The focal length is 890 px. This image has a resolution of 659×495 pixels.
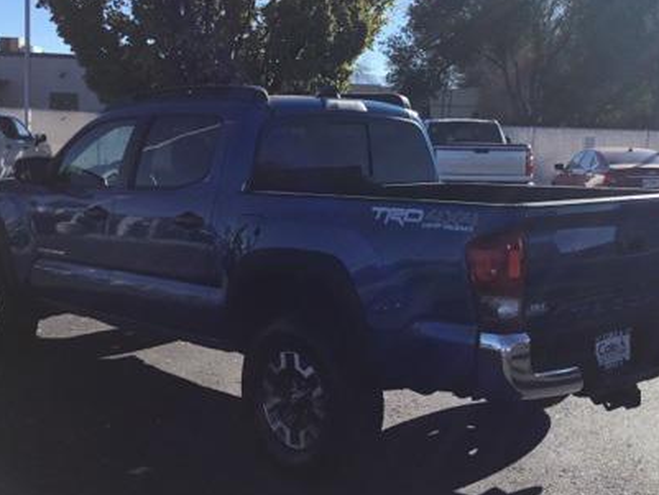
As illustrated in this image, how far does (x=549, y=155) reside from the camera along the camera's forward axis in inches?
1218

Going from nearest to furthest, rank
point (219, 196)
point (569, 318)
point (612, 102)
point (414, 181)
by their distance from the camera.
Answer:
point (569, 318) < point (219, 196) < point (414, 181) < point (612, 102)

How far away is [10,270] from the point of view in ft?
22.1

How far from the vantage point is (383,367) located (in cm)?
425

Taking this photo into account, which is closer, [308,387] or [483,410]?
[308,387]

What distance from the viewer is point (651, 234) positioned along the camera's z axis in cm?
445

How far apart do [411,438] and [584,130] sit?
2757 cm

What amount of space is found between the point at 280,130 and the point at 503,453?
2.25 m

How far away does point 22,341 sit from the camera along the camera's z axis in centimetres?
695

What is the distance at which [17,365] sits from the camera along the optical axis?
682 centimetres

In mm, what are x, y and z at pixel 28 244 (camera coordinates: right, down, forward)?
(-2179, -28, 6578)

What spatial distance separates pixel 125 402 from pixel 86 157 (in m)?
1.70

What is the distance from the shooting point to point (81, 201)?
6100 millimetres

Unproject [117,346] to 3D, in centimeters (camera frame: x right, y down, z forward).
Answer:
(-175, 81, 752)

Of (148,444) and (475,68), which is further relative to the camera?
(475,68)

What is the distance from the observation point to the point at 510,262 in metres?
3.78

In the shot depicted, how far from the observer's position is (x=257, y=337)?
191 inches

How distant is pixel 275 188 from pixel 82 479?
1828 mm

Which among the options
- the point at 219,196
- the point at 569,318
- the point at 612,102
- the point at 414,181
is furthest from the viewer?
the point at 612,102

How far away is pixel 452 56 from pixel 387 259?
129ft

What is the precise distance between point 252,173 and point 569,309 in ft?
6.39

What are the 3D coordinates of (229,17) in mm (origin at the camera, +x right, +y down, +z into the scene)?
(-2095, -4803, 18502)

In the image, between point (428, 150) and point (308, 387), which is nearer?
point (308, 387)
